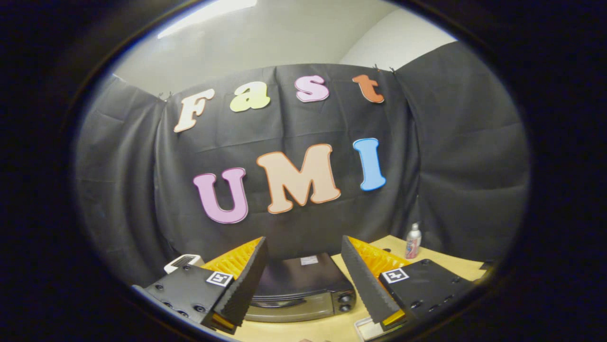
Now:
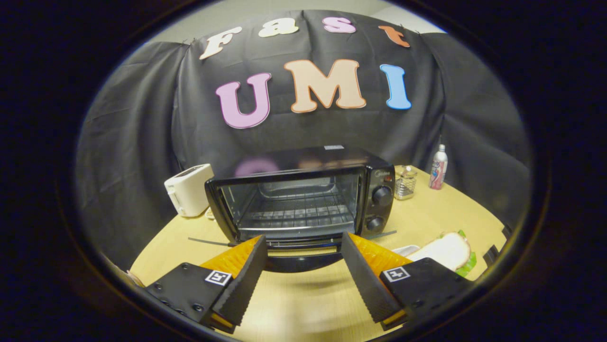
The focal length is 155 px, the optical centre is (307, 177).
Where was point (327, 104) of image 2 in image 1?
[302, 202]
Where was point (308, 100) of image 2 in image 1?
[284, 200]
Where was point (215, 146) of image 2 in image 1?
[200, 235]
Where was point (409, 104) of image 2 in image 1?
[383, 181]
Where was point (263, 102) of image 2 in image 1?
[241, 200]
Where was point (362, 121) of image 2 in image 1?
[338, 211]
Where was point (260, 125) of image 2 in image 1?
[241, 222]
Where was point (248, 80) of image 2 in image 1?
[223, 174]
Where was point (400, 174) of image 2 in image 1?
hidden
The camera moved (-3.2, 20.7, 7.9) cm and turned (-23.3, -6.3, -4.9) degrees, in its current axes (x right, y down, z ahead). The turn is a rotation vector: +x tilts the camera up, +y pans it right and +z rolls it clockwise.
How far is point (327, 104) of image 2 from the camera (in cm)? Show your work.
In image 1: (302, 202)
Lens distortion: too large to triangulate
Depth ≈ 62.7 cm
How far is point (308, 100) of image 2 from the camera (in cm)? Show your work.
In image 1: (284, 200)
Lens distortion: too large to triangulate
Depth ≈ 61.7 cm
